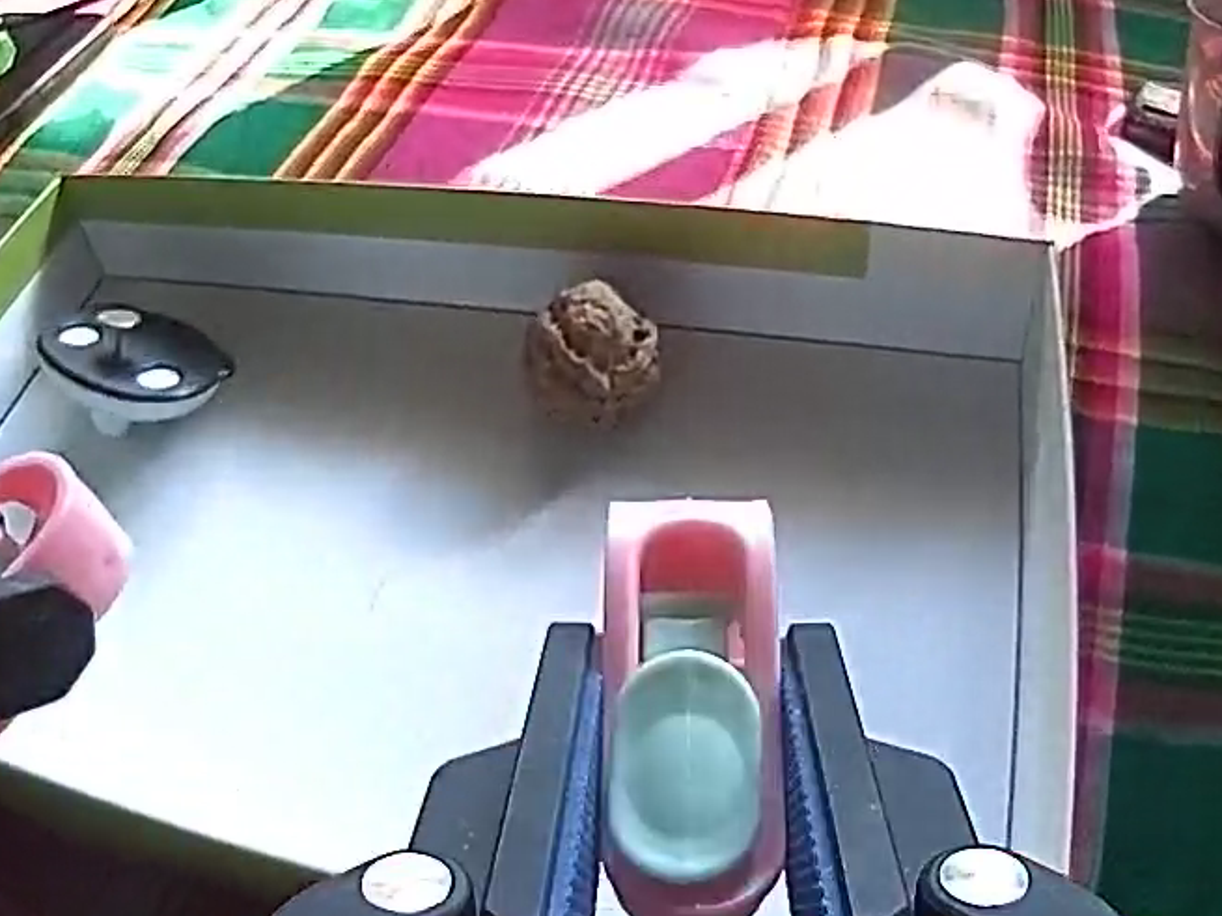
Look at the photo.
**Check whether the width of the walnut at 596,353 is under 50 millimetres.**
Yes

